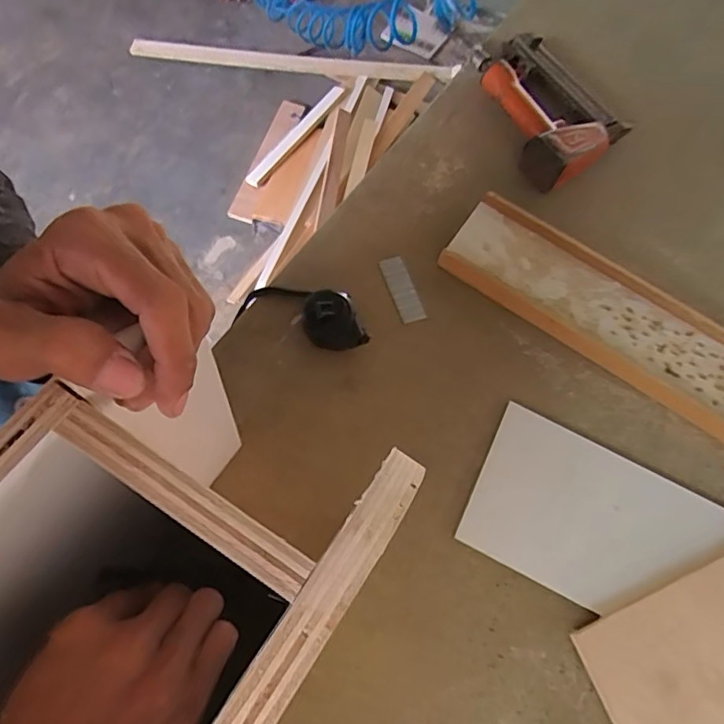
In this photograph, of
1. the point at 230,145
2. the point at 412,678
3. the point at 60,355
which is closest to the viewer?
the point at 60,355

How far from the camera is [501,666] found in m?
0.492

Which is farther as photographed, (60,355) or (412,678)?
(412,678)

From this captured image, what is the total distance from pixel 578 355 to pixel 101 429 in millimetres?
520

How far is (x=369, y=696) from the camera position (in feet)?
1.547

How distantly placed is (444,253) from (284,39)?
145.0 centimetres

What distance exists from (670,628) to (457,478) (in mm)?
229

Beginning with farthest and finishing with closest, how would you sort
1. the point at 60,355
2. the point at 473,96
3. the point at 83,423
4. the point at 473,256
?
the point at 473,96 > the point at 473,256 > the point at 83,423 > the point at 60,355

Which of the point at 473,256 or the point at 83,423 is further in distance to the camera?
the point at 473,256

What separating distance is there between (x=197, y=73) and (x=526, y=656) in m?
1.818

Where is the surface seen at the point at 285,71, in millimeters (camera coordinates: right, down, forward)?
(-244, -923, 1727)

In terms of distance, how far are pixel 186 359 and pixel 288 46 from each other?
1.841 metres

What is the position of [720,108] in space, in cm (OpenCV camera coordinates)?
(65.8, -46.6, 99.8)

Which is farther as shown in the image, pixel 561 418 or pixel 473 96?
pixel 473 96

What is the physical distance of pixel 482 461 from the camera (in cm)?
55.8

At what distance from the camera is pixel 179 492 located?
9.08 inches

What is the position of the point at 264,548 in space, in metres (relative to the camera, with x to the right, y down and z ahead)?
(-0.040, 0.077, 0.225)

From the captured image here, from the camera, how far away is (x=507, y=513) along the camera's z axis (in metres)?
0.542

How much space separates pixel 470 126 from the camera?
0.713 metres

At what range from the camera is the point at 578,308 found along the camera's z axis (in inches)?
24.29

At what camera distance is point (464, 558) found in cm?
52.3

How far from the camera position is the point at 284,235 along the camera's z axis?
1.498 metres

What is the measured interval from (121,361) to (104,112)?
1.815 m
